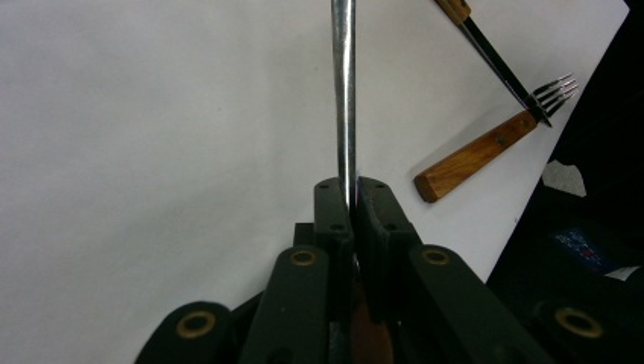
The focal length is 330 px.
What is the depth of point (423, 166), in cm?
17.7
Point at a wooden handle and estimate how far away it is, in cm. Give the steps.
Position in the image: (448, 173)
Edge pixels: (469, 144), (483, 165)
Size in the image = sqrt((483 - 469)^2 + (165 - 144)^2) = 25 px
True size ≈ 1.4 cm
Distance = focal length * true size / size in the image = 330 * 1.4 / 25 = 18.5 cm
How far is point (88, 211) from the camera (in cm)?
10.5
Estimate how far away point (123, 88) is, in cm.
12.1
